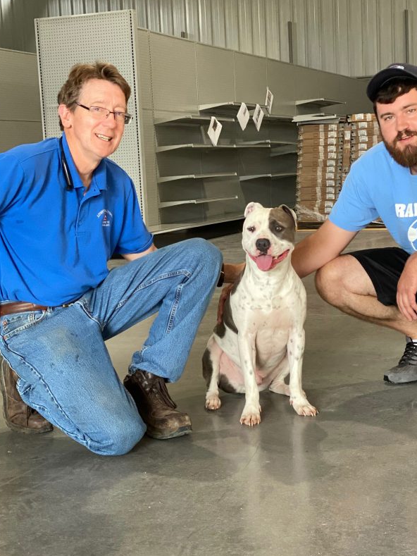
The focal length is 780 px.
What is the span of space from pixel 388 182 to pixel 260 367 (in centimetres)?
92

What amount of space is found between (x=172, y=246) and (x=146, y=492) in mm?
980

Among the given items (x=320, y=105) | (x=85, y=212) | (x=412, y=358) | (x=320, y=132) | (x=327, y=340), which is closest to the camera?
(x=85, y=212)

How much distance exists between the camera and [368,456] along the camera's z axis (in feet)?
7.97

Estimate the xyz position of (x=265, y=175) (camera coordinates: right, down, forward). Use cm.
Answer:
(86, -155, 1182)

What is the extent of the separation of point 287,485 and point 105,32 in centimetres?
669

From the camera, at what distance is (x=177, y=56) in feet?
29.6

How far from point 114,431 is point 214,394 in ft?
2.24

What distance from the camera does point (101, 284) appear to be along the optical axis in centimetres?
282

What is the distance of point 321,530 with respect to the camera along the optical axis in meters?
1.92

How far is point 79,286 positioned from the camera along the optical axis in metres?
2.72

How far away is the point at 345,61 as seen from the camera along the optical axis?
15488 mm

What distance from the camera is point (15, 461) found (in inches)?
100

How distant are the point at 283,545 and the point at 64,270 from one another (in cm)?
125

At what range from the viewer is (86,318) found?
2684 mm

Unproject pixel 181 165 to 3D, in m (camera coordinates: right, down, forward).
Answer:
(-0.32, -1.33, 9.28)

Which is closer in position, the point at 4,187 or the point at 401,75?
the point at 4,187

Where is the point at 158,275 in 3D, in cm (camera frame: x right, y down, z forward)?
(-18, -1, 282)

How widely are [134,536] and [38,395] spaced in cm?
77

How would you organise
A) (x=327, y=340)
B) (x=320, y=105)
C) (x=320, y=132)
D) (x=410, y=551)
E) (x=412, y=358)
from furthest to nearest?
(x=320, y=105)
(x=320, y=132)
(x=327, y=340)
(x=412, y=358)
(x=410, y=551)

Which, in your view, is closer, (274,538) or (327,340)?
(274,538)

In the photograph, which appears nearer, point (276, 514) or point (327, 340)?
point (276, 514)

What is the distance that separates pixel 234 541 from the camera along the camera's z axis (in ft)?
6.17
